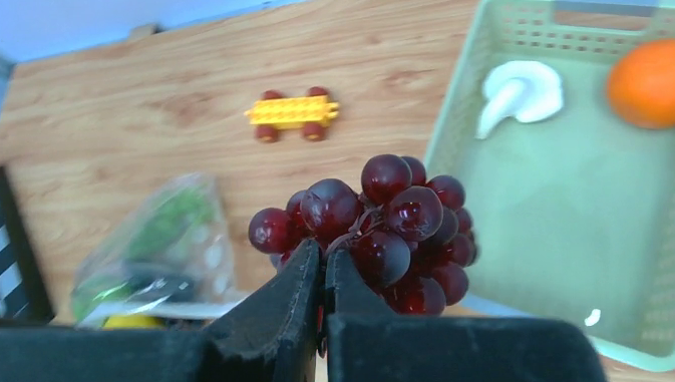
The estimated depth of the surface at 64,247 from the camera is 616 mm.
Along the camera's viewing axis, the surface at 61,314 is 576 mm out.
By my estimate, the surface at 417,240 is 147 mm from the camera.
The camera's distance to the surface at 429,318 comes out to 35 mm.
